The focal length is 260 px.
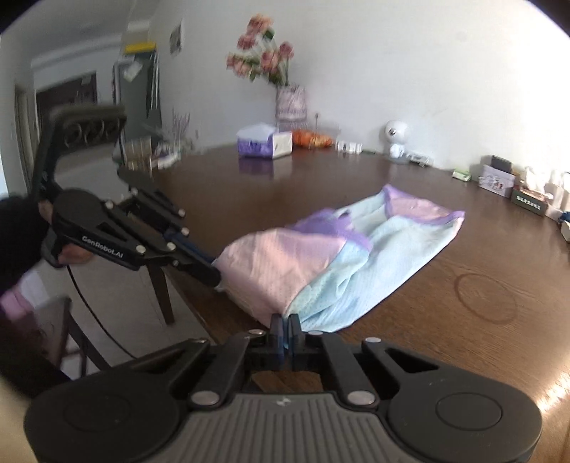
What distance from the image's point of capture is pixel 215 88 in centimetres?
153.9

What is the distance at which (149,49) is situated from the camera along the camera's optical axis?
2.043 meters

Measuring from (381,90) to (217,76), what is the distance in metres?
1.263

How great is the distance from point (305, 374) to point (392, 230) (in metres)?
0.212

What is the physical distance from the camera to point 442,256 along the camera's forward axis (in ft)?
0.876

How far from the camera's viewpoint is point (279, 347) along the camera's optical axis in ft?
0.310

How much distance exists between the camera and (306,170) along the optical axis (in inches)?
22.83

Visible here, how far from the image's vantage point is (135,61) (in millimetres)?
2040

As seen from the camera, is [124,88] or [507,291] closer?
[507,291]

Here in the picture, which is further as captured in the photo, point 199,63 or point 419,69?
point 199,63

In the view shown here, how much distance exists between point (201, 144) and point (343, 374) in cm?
222.9

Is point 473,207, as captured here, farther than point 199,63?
No

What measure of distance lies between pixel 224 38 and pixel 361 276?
1.825 meters

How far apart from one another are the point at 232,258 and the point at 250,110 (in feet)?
4.785

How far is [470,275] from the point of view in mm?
234

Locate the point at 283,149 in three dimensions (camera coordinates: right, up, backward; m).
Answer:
(0.002, 0.318, -0.726)

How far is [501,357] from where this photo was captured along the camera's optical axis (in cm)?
14.4

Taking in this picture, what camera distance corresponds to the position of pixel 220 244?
30.6cm

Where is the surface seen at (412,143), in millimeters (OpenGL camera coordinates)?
(422, 375, -735)

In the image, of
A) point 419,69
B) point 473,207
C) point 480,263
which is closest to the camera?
point 480,263

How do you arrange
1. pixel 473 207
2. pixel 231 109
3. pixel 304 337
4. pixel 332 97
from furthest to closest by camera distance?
pixel 231 109, pixel 332 97, pixel 473 207, pixel 304 337

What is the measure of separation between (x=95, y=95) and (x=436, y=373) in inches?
181.66

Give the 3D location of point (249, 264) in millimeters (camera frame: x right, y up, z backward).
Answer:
(-20, -3, -164)
